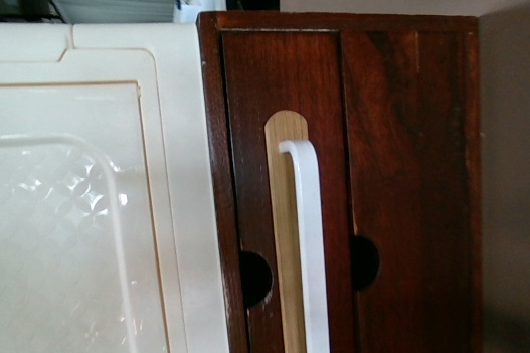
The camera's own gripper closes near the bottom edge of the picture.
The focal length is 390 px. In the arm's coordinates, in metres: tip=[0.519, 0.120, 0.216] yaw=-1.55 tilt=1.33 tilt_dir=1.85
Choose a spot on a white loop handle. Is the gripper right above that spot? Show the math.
White loop handle: at (308, 261)
Spot straight below the gripper: right of the image
Error right in the image ~ -0.064 m
Error up in the image ~ -0.002 m
Image right, in the arm's axes = (cos(yaw), sin(yaw)) = (cos(-1.55), sin(-1.55)) = (0.021, -1.000)
Image up, in the arm's axes = (-sin(yaw), cos(yaw)) = (1.000, 0.021)
Move = error right * image right + error up * image up = -0.064 * (0.021, -1.000) + (-0.002) * (1.000, 0.021) = (-0.003, 0.064) m
Goal = tip + move = (0.519, 0.120) + (-0.003, 0.064) = (0.516, 0.184) m
Length of the move = sqrt((-0.003)**2 + 0.064**2) = 0.064 m
Lined up (within 0.02 m)? 0.064 >= 0.02, so no
